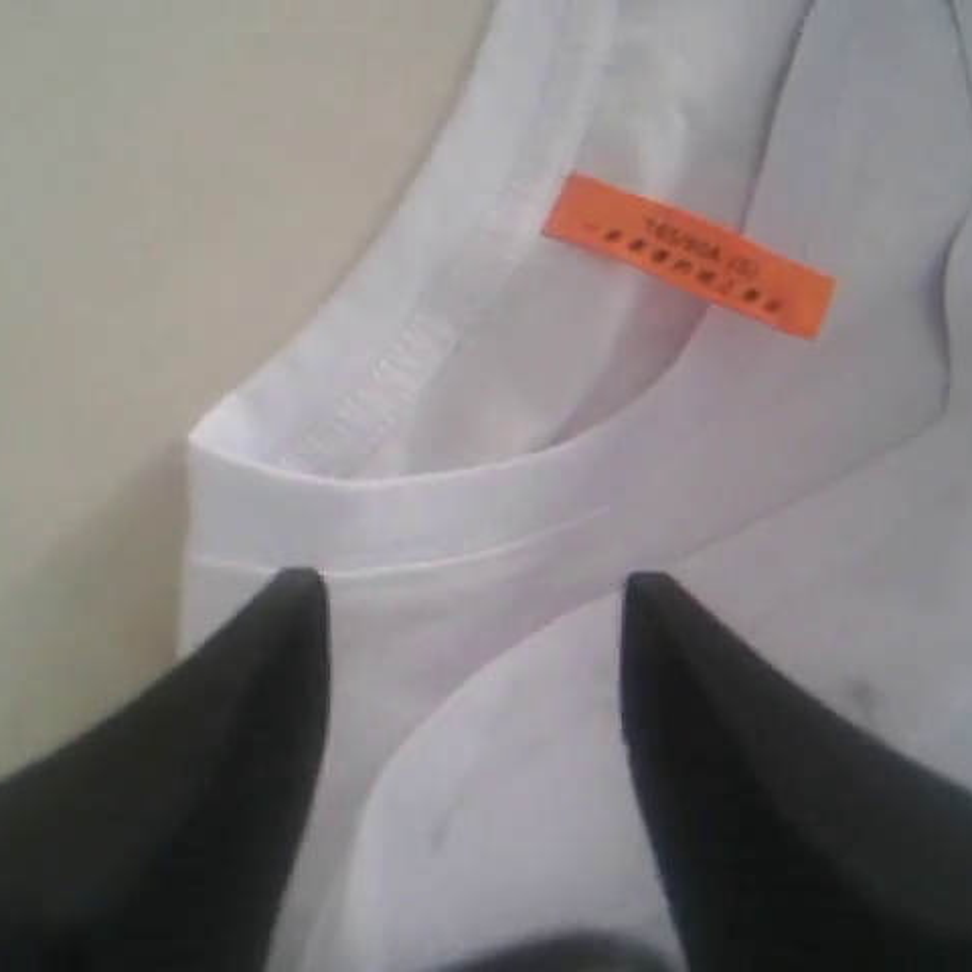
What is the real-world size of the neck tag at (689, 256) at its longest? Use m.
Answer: I'd guess 0.057m.
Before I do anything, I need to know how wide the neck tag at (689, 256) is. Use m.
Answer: Approximately 0.013m.
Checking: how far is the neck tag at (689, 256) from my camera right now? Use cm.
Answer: The neck tag at (689, 256) sits about 19.1cm away.
